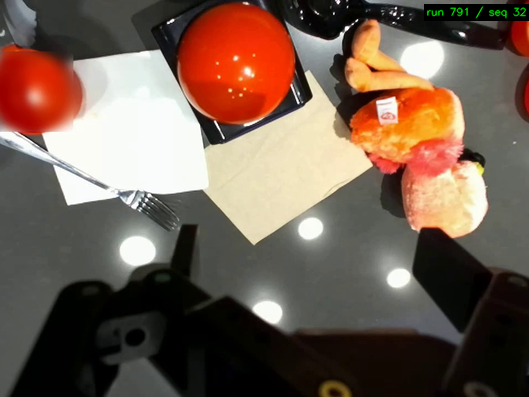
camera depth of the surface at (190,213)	461 mm
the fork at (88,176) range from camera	425 mm
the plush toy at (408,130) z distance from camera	369 mm
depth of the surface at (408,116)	367 mm
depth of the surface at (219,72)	285 mm
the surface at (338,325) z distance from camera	560 mm
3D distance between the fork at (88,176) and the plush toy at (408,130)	325 mm
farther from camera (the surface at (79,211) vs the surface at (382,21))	the surface at (79,211)
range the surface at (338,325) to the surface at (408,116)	314 mm
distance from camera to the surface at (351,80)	379 mm
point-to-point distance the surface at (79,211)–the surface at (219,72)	262 mm
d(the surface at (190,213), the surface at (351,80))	223 mm
